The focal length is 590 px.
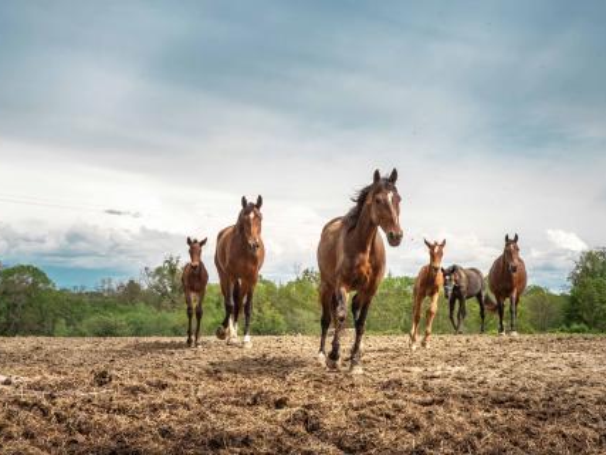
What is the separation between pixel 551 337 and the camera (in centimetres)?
1665

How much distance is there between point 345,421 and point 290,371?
10.2 feet

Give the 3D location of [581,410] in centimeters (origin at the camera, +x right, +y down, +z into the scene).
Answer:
(304, 200, 675)

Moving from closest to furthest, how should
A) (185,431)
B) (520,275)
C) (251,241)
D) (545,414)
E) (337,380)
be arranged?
(185,431) < (545,414) < (337,380) < (251,241) < (520,275)

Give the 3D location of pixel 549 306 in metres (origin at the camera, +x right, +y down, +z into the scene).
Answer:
(17.48, 5.62, 43.63)

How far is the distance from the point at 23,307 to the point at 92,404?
39406 millimetres

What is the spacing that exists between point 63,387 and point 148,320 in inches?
1114

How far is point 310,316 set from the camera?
114 ft

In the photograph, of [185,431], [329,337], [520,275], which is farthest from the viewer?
[520,275]

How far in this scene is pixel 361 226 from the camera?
887 centimetres

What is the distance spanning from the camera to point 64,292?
1734 inches

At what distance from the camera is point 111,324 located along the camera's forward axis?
114 ft

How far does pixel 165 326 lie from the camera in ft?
110

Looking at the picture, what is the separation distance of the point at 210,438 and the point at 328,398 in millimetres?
1900

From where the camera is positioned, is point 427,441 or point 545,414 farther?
point 545,414

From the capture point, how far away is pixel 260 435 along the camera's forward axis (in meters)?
5.27

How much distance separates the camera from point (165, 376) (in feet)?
25.7

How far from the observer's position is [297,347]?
13.1m

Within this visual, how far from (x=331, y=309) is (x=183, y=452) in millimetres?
5519

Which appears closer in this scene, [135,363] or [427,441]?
[427,441]

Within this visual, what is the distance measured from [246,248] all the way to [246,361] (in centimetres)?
304

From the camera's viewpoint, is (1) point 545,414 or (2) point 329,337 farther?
(2) point 329,337

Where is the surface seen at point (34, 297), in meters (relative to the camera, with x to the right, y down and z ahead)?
(-19.25, 5.06, 40.87)
